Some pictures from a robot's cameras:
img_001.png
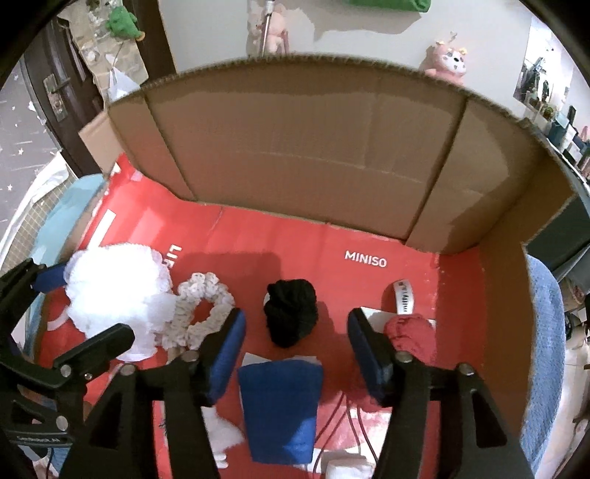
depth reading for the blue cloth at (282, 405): 11.9 centimeters.
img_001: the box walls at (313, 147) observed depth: 13.1 centimeters.
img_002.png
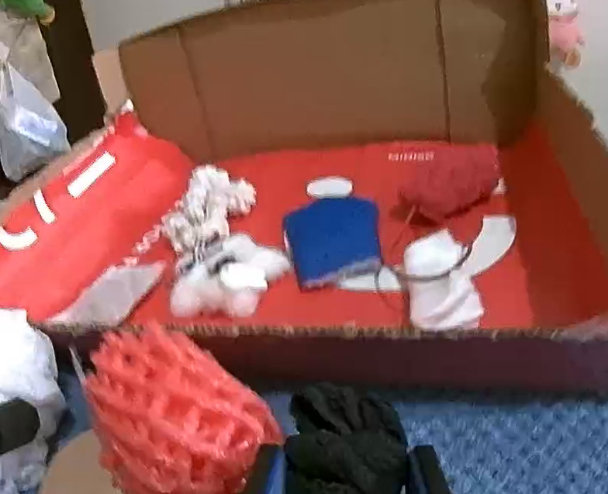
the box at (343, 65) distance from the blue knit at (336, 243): 18.2 centimeters.
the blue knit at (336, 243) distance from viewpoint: 24.7 centimeters.
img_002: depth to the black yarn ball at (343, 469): 10.1 centimeters.
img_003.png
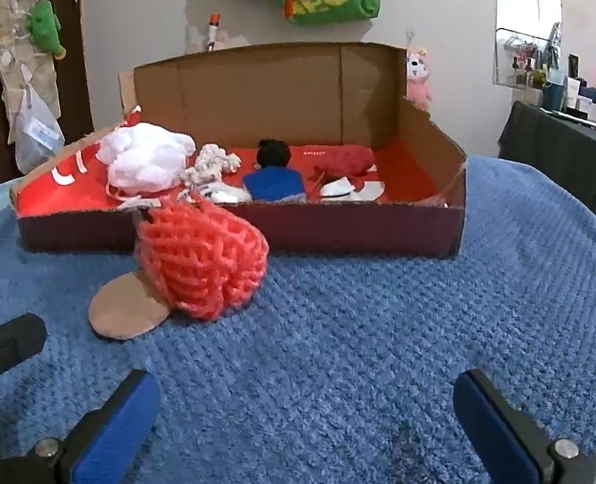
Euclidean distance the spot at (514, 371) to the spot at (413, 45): 128.6 centimeters.
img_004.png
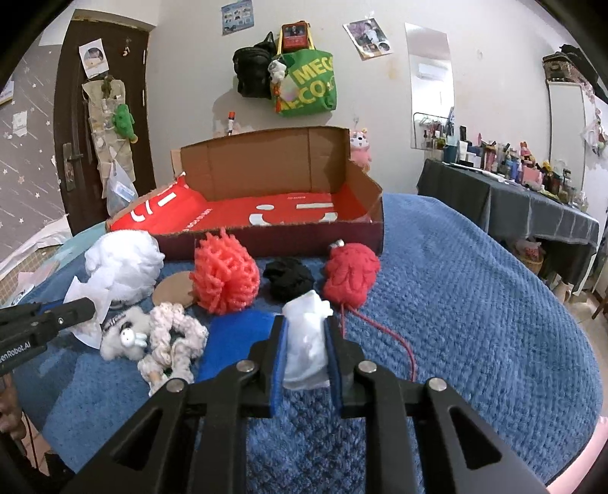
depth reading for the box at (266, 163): 43.2 centimeters.
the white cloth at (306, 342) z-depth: 10.4 centimeters.
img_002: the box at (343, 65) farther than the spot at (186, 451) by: 24.2 centimeters.
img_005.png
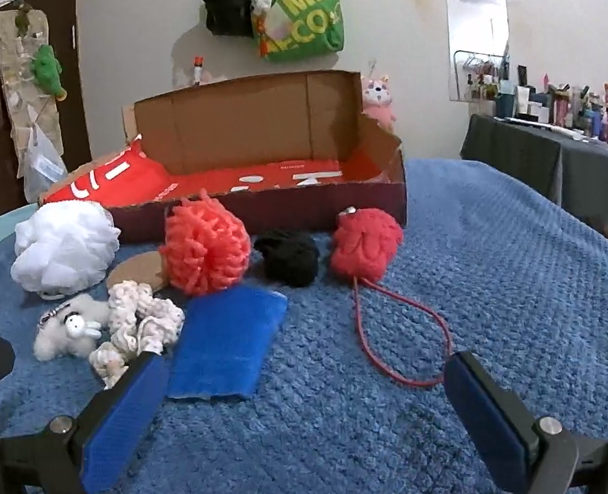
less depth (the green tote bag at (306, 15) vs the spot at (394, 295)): The spot at (394, 295).
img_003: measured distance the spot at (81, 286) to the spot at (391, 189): 27.3 centimeters.
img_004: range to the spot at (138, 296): 18.5 centimeters.
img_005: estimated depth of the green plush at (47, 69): 94.3 centimeters.
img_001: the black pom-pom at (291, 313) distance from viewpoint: 13.3 centimeters.
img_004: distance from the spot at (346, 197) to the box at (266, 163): 17.8 centimeters.
